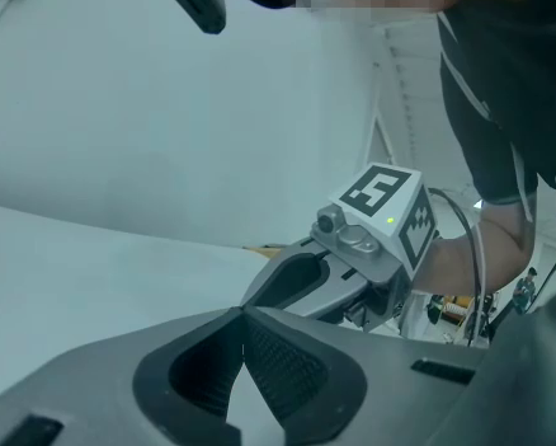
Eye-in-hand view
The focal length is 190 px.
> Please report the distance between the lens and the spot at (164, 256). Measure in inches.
11.5 in
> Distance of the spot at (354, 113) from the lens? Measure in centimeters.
121.7 cm
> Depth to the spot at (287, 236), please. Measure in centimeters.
98.9 cm
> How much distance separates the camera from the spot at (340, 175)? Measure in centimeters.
127.6 cm
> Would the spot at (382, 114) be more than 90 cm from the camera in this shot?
yep
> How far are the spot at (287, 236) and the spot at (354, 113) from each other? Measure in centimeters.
98.6 cm
